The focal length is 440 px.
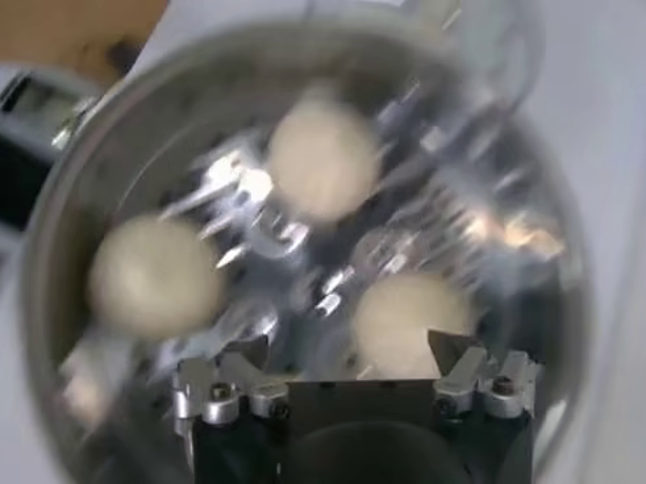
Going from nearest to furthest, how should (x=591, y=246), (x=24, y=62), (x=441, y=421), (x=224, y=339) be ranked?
(x=441, y=421), (x=224, y=339), (x=591, y=246), (x=24, y=62)

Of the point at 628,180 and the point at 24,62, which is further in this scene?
the point at 24,62

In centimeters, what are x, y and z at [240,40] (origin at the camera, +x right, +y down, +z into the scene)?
(-4.6, -11.2, 24.4)

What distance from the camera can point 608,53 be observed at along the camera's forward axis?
0.529m

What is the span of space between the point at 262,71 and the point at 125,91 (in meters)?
0.082

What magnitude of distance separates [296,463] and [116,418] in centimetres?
17.7

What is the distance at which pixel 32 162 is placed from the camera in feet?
2.773

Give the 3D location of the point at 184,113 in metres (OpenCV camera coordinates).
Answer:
(-0.086, -0.080, 0.274)

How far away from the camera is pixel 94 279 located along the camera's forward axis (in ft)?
0.812

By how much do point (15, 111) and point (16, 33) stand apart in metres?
0.390

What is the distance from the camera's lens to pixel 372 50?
258 mm

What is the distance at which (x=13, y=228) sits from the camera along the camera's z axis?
87.9 cm

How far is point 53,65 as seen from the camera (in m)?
1.236

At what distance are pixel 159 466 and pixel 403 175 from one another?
0.242m

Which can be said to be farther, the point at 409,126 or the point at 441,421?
the point at 409,126

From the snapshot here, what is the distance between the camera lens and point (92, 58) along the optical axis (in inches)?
49.27

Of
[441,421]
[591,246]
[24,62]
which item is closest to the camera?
[441,421]

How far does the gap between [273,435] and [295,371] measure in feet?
0.484

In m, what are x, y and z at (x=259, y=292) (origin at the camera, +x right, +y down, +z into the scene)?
(-0.041, 0.033, 0.287)

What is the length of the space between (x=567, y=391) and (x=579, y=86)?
17.41 inches

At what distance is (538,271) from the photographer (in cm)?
26.1

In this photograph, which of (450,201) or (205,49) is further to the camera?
(450,201)

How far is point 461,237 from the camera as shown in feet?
1.004
